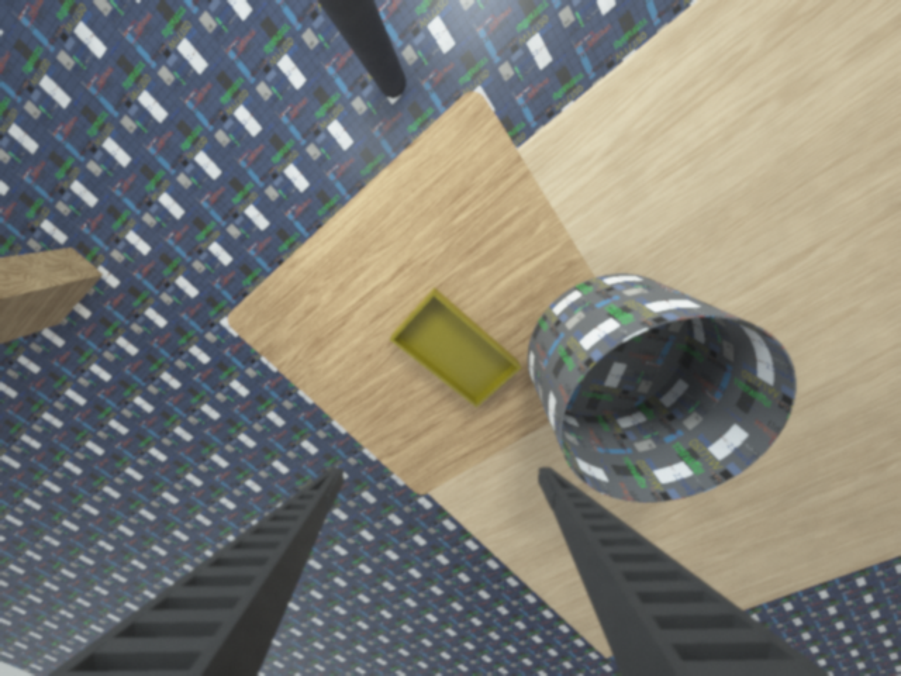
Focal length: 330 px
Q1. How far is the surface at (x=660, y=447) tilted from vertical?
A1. ~0°

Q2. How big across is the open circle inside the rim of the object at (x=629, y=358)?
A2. ~0.23 meters

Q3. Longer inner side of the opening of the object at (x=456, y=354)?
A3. ~0.16 meters

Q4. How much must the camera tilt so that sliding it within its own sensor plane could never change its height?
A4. ~24°

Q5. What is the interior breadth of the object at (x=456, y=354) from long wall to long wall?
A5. ~0.09 meters

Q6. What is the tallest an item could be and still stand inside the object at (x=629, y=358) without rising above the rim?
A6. ~0.16 meters

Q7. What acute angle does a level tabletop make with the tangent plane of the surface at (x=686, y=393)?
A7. ~90°

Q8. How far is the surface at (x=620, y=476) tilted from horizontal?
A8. ~90°

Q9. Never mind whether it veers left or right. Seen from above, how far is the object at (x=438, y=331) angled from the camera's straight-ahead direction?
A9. ~48°

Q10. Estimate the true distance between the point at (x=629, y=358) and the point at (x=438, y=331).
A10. ~0.29 meters

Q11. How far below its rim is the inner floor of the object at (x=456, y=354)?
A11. ~0.02 meters

